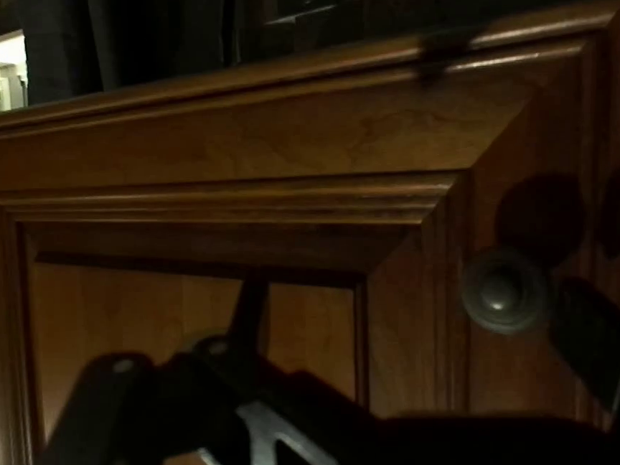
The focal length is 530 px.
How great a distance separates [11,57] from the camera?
3.615ft

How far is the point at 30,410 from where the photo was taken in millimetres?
381

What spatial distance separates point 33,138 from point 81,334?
0.13 m

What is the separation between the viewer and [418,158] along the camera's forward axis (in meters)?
0.20

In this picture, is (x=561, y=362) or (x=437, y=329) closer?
(x=561, y=362)

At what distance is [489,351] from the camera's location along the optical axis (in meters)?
0.19

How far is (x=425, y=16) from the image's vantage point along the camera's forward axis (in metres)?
0.60

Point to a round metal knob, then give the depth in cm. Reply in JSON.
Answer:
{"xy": [504, 291], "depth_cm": 16.4}

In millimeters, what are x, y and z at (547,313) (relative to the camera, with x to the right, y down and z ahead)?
(75, 26, 166)

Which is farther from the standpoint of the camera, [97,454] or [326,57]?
[326,57]

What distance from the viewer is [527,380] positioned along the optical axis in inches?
7.33

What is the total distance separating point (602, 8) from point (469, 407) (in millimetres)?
145

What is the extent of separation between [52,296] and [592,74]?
33.5cm

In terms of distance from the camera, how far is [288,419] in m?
0.09

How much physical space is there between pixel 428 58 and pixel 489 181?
0.05 m

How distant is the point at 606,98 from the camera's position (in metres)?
0.17

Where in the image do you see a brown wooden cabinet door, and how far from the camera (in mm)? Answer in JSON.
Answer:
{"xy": [293, 147], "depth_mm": 233}

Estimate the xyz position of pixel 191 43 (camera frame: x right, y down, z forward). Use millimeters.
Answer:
(-170, -272, 764)

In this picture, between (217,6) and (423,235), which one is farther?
(217,6)
